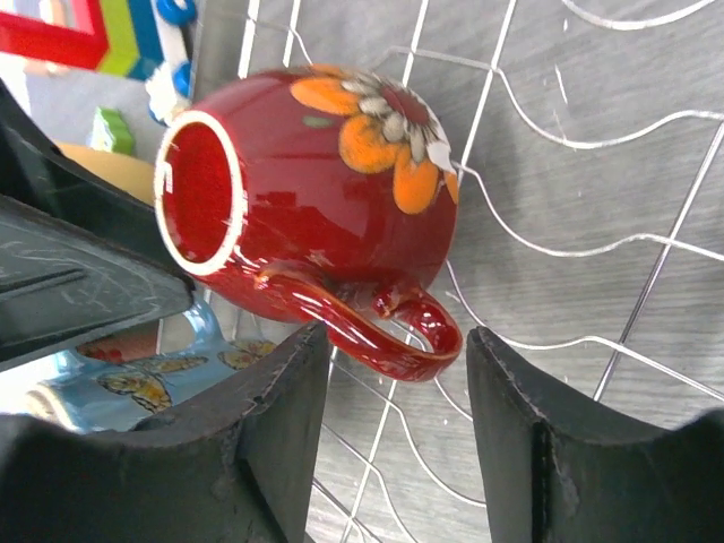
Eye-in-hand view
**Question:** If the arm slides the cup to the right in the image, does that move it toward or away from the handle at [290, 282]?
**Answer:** toward

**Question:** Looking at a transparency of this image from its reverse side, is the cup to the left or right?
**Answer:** right

